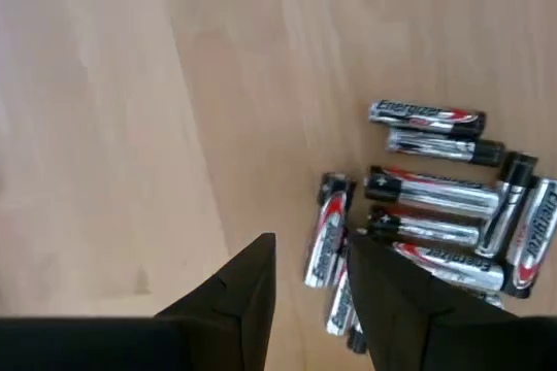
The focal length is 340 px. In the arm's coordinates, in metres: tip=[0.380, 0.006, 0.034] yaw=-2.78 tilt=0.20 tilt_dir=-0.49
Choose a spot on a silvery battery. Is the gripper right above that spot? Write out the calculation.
Silvery battery: at (550, 194)
Going straight down, the gripper lands at: (323, 220)
Error right in the picture ≈ 0.083 m
Error up in the picture ≈ 0.015 m
Picture right, in the arm's axes = (cos(yaw), sin(yaw)) = (cos(-2.78), sin(-2.78)) = (-0.935, -0.354)
Picture up, in the arm's axes = (-sin(yaw), cos(yaw)) = (0.354, -0.935)
Move = error right × picture right + error up × picture up = 0.083 × (-0.935, -0.354) + 0.015 × (0.354, -0.935) = (-0.072, -0.043) m
New position = tip + move = (0.380, 0.006) + (-0.072, -0.043) = (0.308, -0.037) m
Distance to move = √((-0.072)² + (-0.043)²) = 0.084 m
Lined up (within 0.02 m)? 0.084 ≥ 0.02, so no
